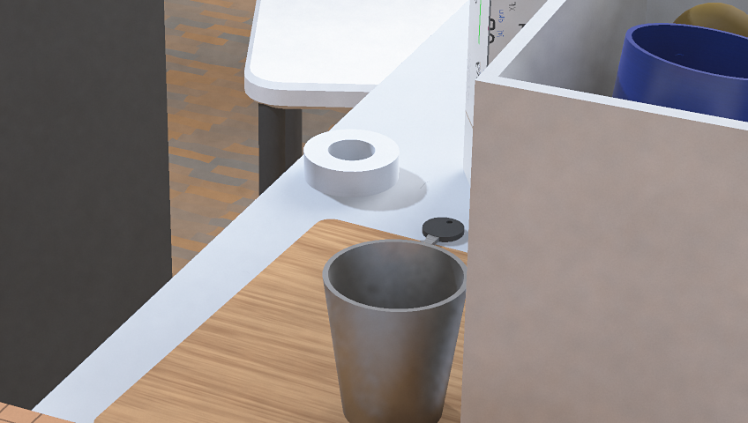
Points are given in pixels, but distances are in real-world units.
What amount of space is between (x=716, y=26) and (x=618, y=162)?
0.164 meters

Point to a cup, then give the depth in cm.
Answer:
(389, 343), 115.2 cm

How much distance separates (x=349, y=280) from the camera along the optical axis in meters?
1.203

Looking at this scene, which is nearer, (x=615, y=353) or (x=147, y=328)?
(x=615, y=353)

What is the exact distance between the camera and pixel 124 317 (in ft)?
6.609

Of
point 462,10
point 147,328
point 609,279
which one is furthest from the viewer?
point 462,10

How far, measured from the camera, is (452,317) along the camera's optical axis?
1.161m

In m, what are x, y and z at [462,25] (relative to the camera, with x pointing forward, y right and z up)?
(1.698, 0.069, 0.145)

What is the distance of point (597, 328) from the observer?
111.2 centimetres

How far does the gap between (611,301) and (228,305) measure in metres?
0.296

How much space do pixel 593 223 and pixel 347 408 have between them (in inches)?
7.66

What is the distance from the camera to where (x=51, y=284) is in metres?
1.871

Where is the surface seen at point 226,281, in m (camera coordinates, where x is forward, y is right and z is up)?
(1.339, -0.091, -0.043)

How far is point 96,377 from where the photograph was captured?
4.066 ft

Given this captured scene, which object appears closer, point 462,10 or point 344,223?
point 344,223

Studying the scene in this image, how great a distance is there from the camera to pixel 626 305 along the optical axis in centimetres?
110.0

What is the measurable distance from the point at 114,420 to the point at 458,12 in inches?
24.59

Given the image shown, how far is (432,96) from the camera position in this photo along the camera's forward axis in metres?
1.582
